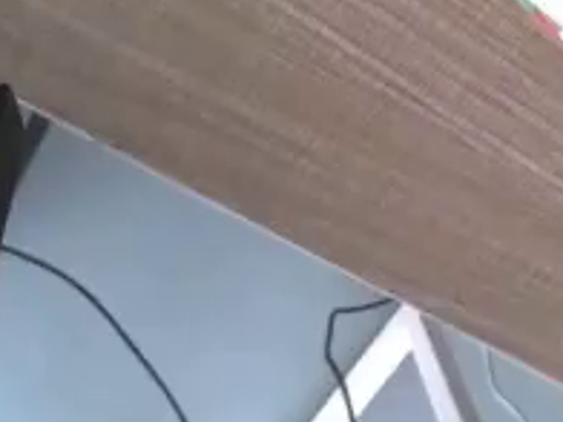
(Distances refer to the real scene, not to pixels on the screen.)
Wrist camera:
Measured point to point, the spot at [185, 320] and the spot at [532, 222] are 100cm apart.
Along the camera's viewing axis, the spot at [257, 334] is 128cm out.
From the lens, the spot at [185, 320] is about 126cm away.
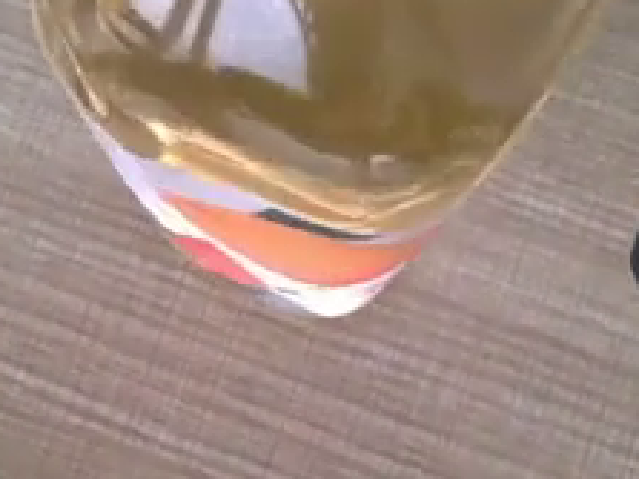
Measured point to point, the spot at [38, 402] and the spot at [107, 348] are 2cm apart.
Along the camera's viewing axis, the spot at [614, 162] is 22cm out.
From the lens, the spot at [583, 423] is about 21cm away.
